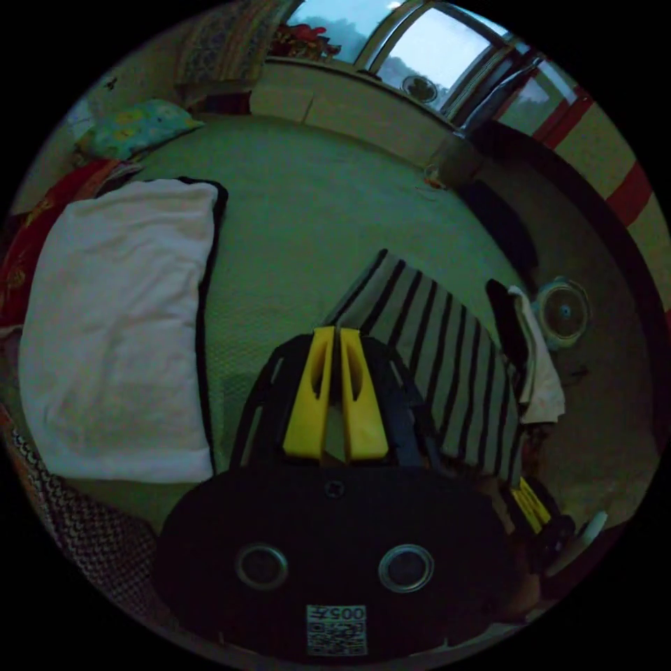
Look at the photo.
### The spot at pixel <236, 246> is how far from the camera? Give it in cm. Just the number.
36.2

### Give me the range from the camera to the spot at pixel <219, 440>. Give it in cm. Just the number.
25.1

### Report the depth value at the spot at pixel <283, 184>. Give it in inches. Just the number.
20.1

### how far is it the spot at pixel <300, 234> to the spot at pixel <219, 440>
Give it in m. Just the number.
0.465

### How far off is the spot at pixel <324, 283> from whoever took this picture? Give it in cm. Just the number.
40.1

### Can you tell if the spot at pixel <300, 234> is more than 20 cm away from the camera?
yep

